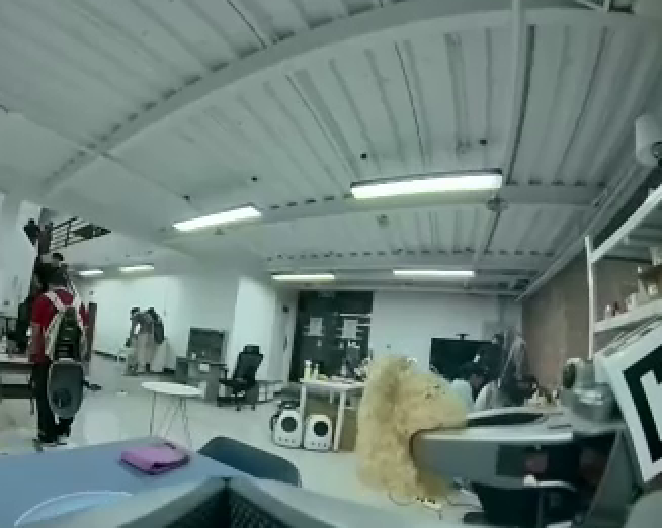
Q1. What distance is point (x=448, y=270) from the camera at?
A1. 15.6 ft.

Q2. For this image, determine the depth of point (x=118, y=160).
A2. 7.7 ft.

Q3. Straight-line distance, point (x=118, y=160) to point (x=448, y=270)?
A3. 14.6 ft.

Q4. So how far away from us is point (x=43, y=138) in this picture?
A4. 6.6 ft.

